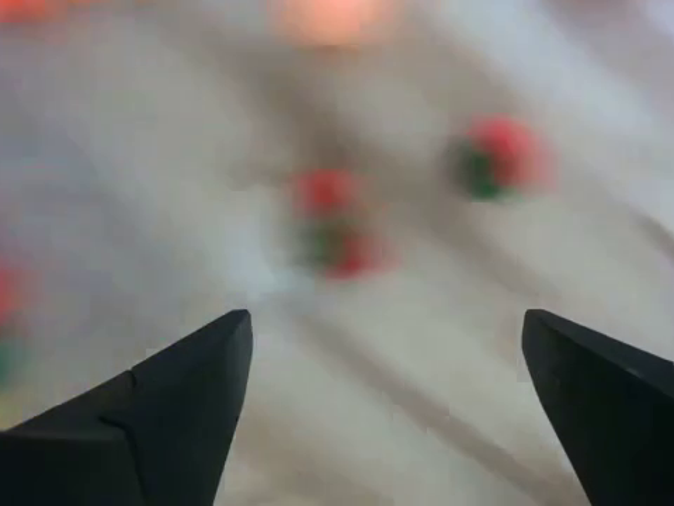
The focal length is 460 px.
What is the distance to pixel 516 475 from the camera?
291mm

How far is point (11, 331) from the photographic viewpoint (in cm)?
27.8

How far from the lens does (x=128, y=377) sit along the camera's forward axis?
0.239 ft

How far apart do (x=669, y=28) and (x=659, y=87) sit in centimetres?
3.4

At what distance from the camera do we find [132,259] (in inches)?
10.77

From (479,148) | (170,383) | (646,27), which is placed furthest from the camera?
(646,27)

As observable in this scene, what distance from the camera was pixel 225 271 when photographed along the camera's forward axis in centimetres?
27.5

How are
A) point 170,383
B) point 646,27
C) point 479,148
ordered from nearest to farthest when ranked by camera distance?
point 170,383
point 479,148
point 646,27

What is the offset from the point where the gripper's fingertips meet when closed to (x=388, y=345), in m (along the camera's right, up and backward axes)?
(0.016, -0.038, -0.172)

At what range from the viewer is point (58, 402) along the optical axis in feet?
0.928

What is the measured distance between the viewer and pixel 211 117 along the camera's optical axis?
265 millimetres

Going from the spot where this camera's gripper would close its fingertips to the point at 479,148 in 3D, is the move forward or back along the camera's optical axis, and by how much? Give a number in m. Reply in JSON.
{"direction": "forward", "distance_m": 0.129}

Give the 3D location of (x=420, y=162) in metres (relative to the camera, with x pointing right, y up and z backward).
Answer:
(0.049, 0.053, -0.268)

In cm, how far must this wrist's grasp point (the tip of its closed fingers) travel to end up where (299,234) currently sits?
17.1

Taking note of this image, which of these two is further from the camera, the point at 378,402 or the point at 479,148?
the point at 378,402

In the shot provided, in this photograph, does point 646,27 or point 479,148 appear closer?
point 479,148

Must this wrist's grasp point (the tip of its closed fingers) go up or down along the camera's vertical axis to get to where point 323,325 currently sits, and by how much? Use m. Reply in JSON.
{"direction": "down", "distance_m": 0.025}

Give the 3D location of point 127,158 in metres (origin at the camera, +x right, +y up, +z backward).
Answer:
(-0.120, 0.054, -0.267)

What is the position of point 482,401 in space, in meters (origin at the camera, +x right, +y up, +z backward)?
(0.092, -0.094, -0.285)

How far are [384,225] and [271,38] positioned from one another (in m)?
0.124

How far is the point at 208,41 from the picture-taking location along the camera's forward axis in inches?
10.24

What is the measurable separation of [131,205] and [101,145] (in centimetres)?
3.8

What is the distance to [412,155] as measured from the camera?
26.8 centimetres

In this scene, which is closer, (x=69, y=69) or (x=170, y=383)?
(x=170, y=383)

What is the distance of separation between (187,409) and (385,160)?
0.217 metres

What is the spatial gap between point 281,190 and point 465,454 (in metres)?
0.202

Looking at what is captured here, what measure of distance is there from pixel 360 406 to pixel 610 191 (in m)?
0.203
